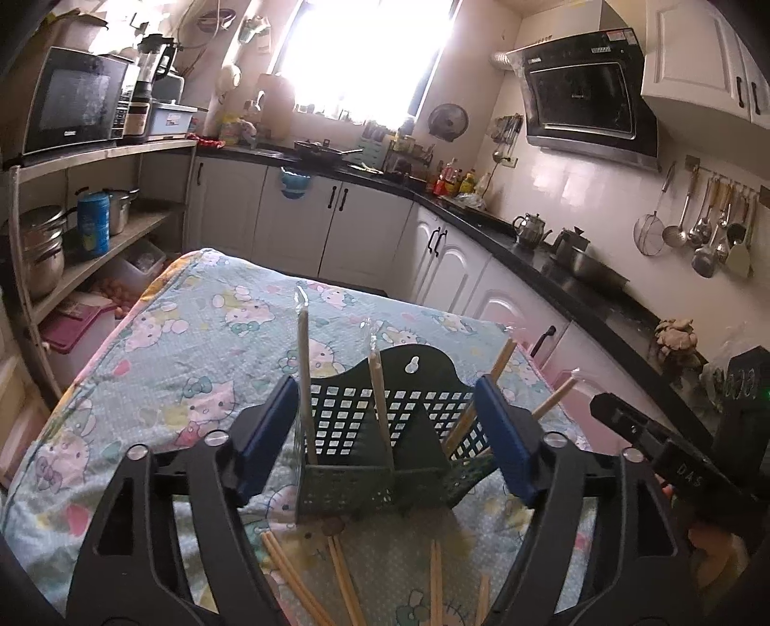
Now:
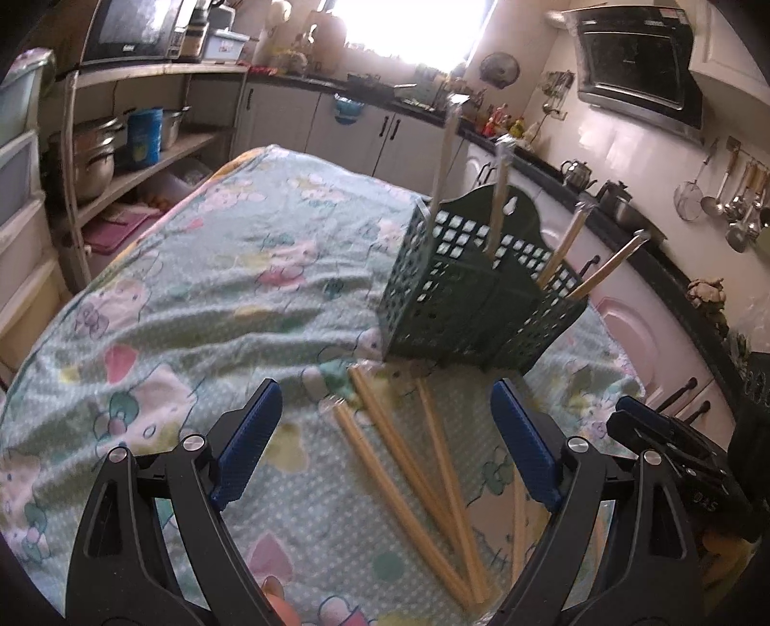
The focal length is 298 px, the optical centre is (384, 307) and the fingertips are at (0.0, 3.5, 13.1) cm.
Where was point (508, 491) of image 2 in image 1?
out of view
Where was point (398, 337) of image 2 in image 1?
[302, 502]
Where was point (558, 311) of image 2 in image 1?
[472, 467]
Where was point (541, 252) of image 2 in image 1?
[458, 396]
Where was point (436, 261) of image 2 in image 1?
[315, 469]
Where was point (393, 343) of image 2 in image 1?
[300, 507]
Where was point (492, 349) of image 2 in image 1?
[412, 496]
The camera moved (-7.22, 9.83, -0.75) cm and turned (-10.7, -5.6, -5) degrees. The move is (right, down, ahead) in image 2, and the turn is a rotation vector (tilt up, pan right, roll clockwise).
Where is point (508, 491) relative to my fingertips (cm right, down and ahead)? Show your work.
Match in image 1: out of view, so can't triangulate
Depth by eye ≈ 18.8 cm
Right of the camera ≈ 9.9 cm
Down from the camera ≈ 14.7 cm
Offset = (right, down, depth) − fingertips = (9.9, 14.7, 18.8) − (0.0, 3.5, 13.1) = (9.9, 11.2, 5.7) cm
Would closing now pinch that exact spot? no
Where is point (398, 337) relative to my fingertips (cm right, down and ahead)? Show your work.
Match in image 1: (302, 502)
Lens distortion: too large to triangulate
Depth by eye ≈ 24.2 cm
Right of the camera = (x − centre x) × depth / focal length = (398 − 384) × 24.2 / 298 = 1.1 cm
Down from the camera = (y − centre y) × depth / focal length = (337 − 307) × 24.2 / 298 = 2.4 cm
Offset = (right, down, depth) − fingertips = (1.1, 2.4, 24.2) − (0.0, 3.5, 13.1) = (1.1, -1.1, 11.1) cm
Would closing now pinch that exact spot? no
